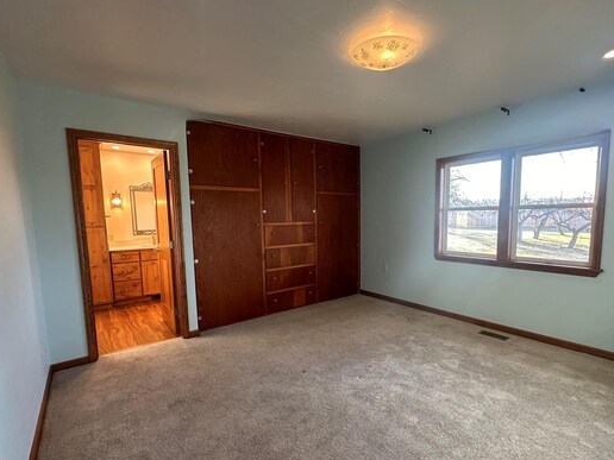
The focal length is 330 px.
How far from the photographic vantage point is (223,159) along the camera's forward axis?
3.95 m

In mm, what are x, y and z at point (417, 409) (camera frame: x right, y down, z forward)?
(759, 1235, 2132)

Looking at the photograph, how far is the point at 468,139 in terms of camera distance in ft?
12.4

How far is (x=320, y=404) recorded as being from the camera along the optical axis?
88.3 inches

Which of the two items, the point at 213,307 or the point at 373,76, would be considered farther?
the point at 213,307

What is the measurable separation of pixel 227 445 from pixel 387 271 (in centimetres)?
351

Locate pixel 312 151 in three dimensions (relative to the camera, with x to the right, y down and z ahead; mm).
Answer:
(95, -1109, 4761)

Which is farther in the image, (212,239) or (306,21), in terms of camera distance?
(212,239)

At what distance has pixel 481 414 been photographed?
205 centimetres

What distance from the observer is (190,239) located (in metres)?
3.72

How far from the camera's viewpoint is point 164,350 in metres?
3.38

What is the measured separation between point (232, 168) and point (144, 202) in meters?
2.56

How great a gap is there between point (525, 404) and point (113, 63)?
12.3ft

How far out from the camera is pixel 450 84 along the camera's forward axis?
278cm

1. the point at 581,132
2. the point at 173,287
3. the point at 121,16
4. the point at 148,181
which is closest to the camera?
the point at 121,16

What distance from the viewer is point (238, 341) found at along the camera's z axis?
138 inches

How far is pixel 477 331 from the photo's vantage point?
11.5 feet

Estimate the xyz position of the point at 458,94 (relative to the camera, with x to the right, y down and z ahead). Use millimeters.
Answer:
(1404, -1240, 3000)

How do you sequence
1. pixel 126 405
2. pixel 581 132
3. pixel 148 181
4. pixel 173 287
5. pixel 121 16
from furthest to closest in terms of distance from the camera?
pixel 148 181
pixel 173 287
pixel 581 132
pixel 126 405
pixel 121 16

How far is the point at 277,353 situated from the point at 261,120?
257 cm

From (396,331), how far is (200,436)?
2347 mm

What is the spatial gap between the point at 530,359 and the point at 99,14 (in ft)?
13.1
